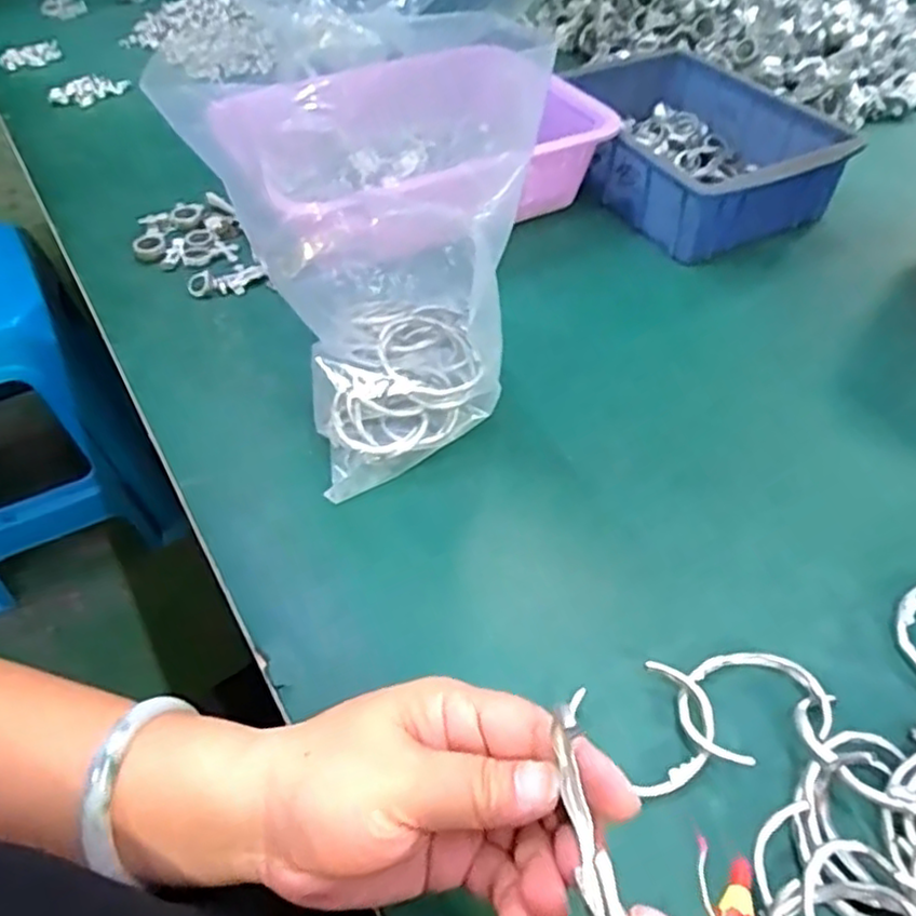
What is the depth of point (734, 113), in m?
0.62
